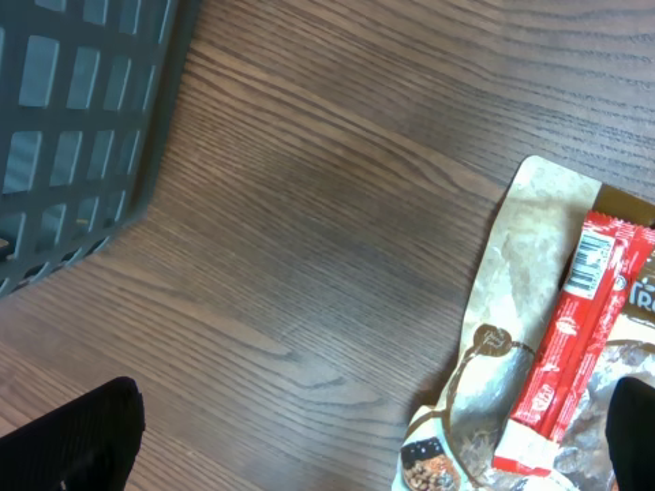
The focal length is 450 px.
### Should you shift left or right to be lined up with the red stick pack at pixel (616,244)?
right

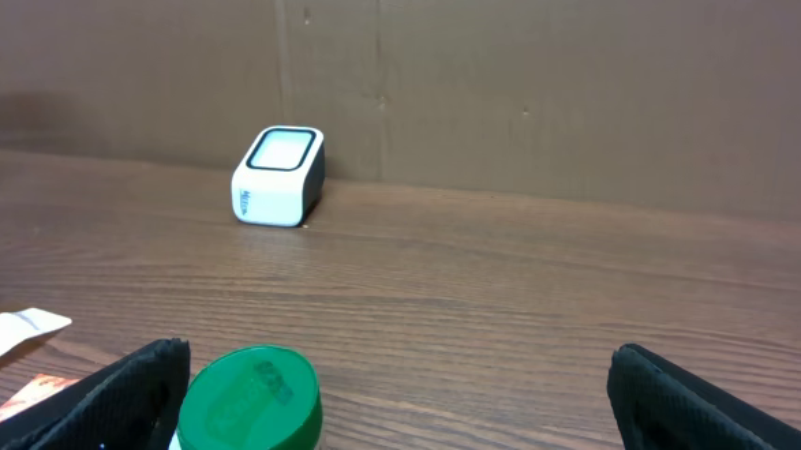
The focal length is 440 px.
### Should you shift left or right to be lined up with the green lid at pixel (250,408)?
left

